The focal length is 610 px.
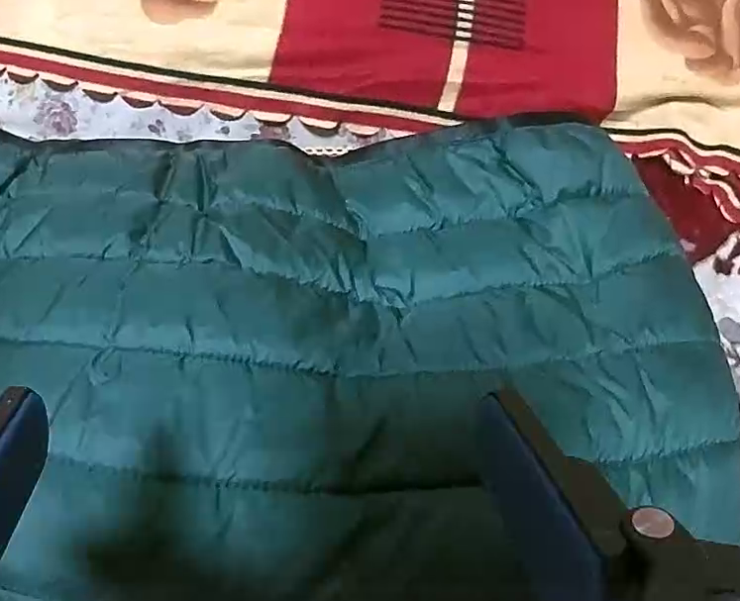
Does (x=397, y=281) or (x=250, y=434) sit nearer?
(x=250, y=434)

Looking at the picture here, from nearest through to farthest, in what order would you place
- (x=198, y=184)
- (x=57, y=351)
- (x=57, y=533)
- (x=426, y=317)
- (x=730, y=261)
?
(x=57, y=533)
(x=57, y=351)
(x=426, y=317)
(x=198, y=184)
(x=730, y=261)

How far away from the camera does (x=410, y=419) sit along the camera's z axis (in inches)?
7.72

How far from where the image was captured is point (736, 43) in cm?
43.9

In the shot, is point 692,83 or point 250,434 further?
point 692,83

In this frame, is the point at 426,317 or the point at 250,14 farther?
the point at 250,14

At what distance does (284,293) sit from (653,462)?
14.6cm

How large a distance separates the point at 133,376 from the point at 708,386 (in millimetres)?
206

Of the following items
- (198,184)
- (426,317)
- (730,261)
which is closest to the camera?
(426,317)

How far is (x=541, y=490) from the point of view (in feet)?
0.309

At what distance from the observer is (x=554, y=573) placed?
0.087 metres

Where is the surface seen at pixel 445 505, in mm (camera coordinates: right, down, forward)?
(24, 62, 178)

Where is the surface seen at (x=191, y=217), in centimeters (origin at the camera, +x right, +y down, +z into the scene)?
(-7.2, -3.4, 24.0)

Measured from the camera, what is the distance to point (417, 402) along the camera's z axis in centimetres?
20.1

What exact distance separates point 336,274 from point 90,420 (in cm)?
11.3

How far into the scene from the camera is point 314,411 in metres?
0.189

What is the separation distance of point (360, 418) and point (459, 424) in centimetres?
3.3

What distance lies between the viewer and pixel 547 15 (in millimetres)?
450

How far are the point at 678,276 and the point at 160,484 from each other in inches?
8.88

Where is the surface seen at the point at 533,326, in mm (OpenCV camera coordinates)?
(63, 11, 231)

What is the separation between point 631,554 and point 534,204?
0.221 m

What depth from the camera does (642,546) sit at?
77 mm

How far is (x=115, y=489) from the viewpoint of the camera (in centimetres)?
16.2
